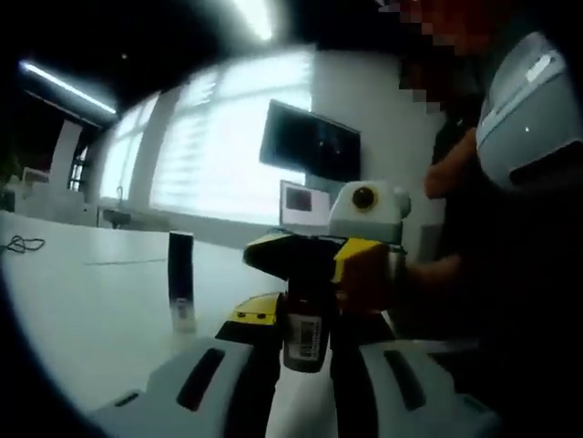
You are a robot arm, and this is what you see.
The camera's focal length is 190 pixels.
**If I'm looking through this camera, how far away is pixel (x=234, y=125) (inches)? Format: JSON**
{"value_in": 59}

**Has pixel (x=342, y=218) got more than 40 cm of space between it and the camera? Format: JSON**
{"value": false}

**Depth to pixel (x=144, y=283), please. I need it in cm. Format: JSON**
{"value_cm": 27}

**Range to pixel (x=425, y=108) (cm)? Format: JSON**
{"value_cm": 110}

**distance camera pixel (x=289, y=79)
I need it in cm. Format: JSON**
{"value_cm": 143}

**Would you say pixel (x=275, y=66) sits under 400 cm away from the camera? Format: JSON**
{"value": true}

